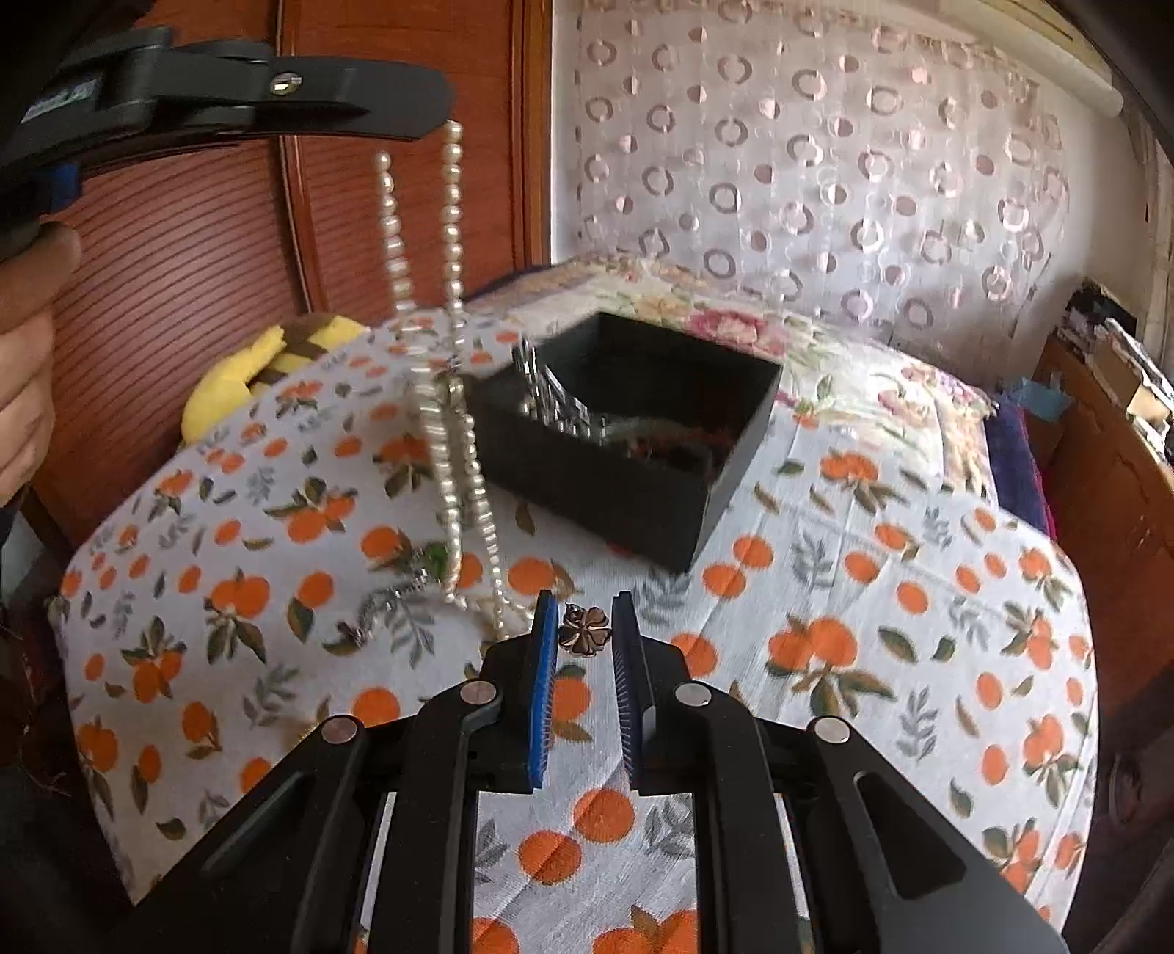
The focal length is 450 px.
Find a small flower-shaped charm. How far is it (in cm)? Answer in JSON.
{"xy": [582, 631], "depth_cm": 12.3}
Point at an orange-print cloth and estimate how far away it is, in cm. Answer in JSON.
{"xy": [843, 587], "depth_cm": 19.4}
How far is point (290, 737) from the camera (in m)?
0.137
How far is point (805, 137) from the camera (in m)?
1.233
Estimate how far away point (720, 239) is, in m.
1.733
